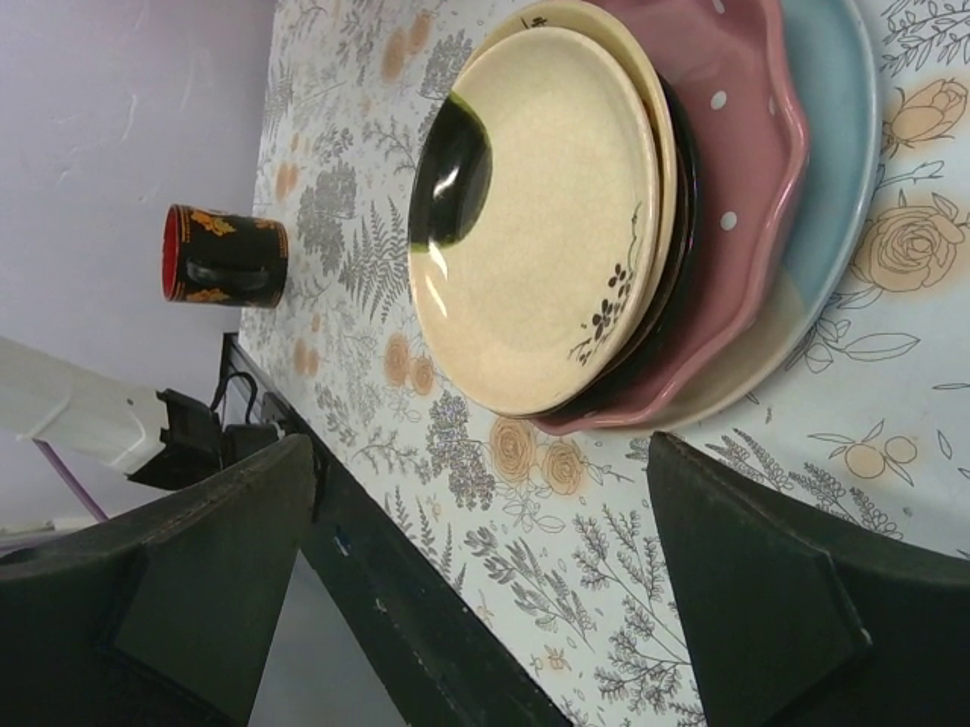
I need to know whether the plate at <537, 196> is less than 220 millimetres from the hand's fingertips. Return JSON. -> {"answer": true}
